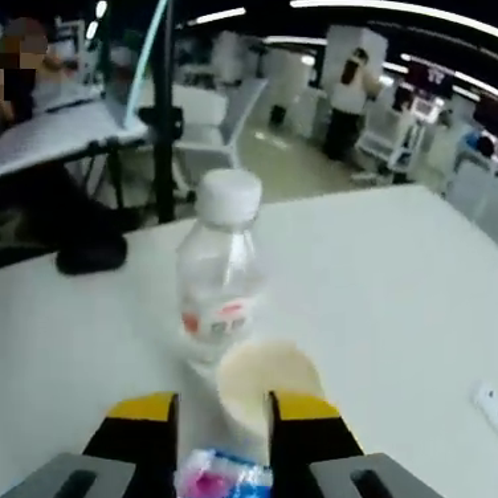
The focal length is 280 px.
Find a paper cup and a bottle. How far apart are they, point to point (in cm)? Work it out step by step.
Paper cup: at (258, 367), depth ≈ 17.1 cm
Bottle: at (220, 274), depth ≈ 15.9 cm
Difference across the image ≈ 6.5 cm
Depth difference = 17.1 − 15.9 = 1.2 cm
Straight-line distance = √(difference across the image² + depth difference²) = √(6.5² + 1.2²) = 6.6 cm
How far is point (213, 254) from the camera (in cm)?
15.8
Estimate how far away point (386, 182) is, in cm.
239.0
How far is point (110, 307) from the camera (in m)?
0.29
